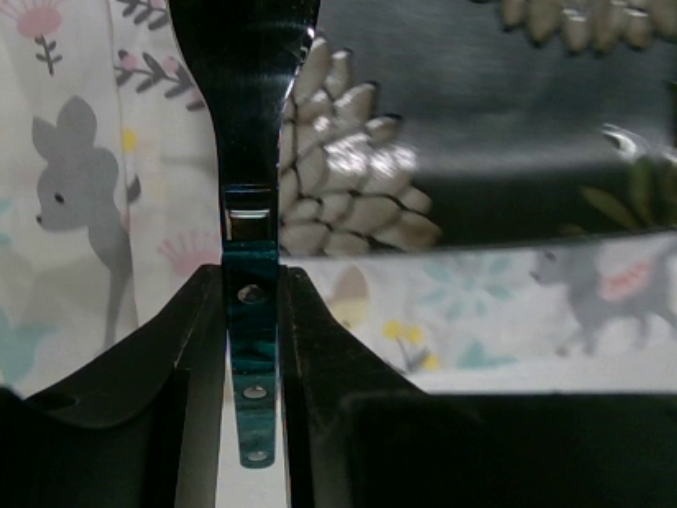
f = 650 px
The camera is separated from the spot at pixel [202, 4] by 100 millimetres.
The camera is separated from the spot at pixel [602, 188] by 252 millimetres.
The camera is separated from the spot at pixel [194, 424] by 87 millimetres.
